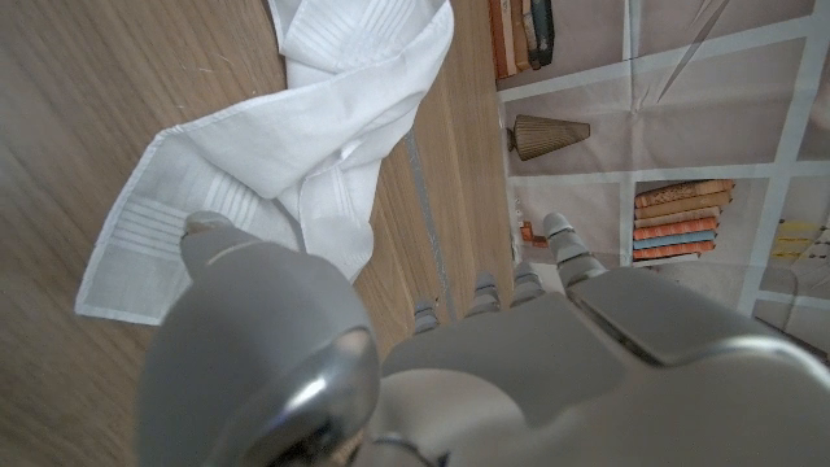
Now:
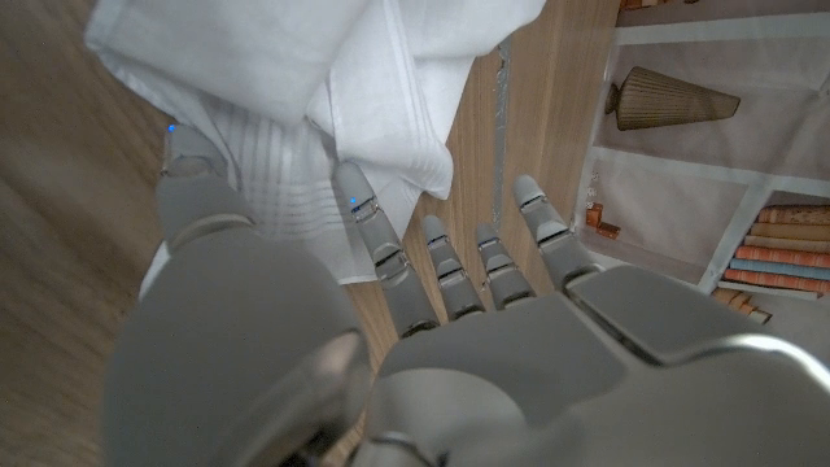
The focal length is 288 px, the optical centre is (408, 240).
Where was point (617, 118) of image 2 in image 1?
[518, 153]
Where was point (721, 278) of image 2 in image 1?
[633, 259]
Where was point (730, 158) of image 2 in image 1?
[600, 166]
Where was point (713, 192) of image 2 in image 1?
[600, 193]
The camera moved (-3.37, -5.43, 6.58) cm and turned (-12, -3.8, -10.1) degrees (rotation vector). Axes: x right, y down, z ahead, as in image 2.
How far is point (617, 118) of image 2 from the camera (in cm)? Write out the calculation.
Match in image 1: (518, 153)
Lens distortion: small, but non-square pixels can throw off triangulation
Depth ≈ 38.3 cm
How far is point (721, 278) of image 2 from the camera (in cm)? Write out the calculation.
Match in image 1: (633, 259)
Lens distortion: small
Without the rotation = (633, 259) rotated by (12, 3.8, 10.1) degrees = (662, 241)
Disparity in x = 662 - 721 = -59 px
Pixels from centre = 662 - 408 = 254 px
Depth = (focal length × move right - pixels from centre × move ahead) / disparity = (288 × (-3.37) - 254 × 6.58) / (-59) = (-970.56 - 1671.32) / (-59) = -2641.88 / (-59) = 44.8 cm
